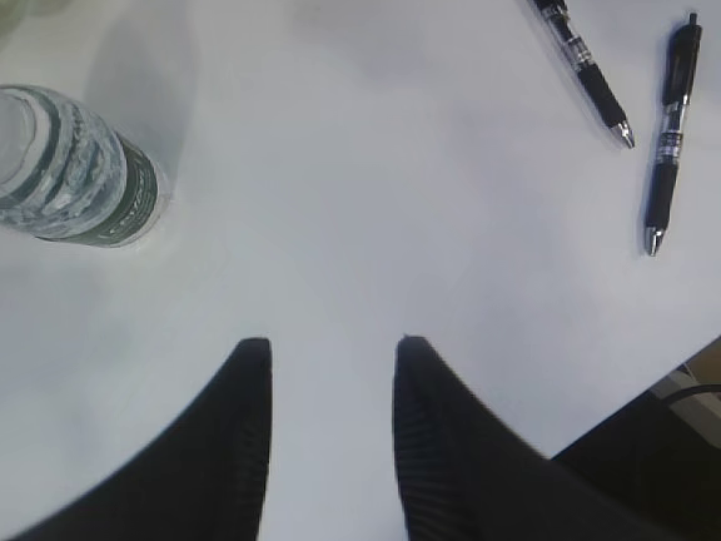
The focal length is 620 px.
Operator question: is the pen located at (684, 46) to the gripper's left in this view? Answer: no
Which way to the bottle located at (33, 158) from the tool tip, left or right? Answer: left
